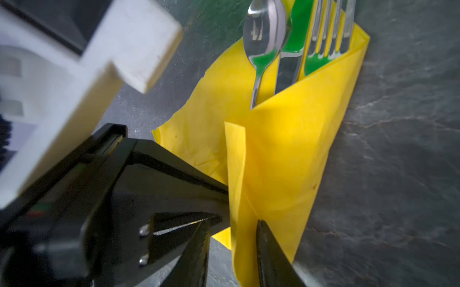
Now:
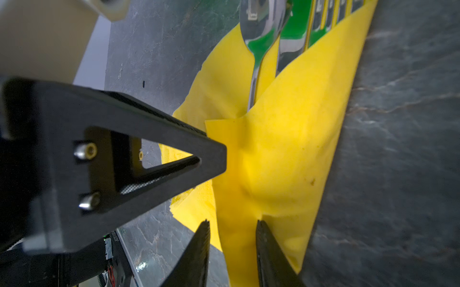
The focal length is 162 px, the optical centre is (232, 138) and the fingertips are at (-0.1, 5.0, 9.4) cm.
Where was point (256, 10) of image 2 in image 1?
[259, 30]
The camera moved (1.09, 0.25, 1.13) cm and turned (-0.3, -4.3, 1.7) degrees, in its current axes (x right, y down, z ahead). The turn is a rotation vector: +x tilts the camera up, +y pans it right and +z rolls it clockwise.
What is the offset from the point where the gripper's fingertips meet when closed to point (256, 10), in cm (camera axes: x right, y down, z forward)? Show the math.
Match in image 1: (259, 30)
Lens distortion: small
Corrected for the turn = (259, 30) rotated by (0.3, 4.3, -1.7) degrees = (268, 26)
Disparity in y = 26 - 10 = 16 px
Pixels from centre = 26 - 138 = -112 px
Depth = (focal length × move down - pixels from centre × move ahead) / disparity = (162 × 0.25 - (-112) × 1.13) / 16 = (40.5 - (-126.56)) / 16 = 167.06 / 16 = 10.4 cm
Right of the camera ≈ 1.5 cm
Down from the camera ≈ -7.7 cm
From the fingertips = (right, down, depth) - fingertips = (1.5, -7.7, 10.4) - (-0.1, 5.0, 9.4) = (1.6, -12.7, 1.0) cm
If I closed now, would that point be between the fingertips? no
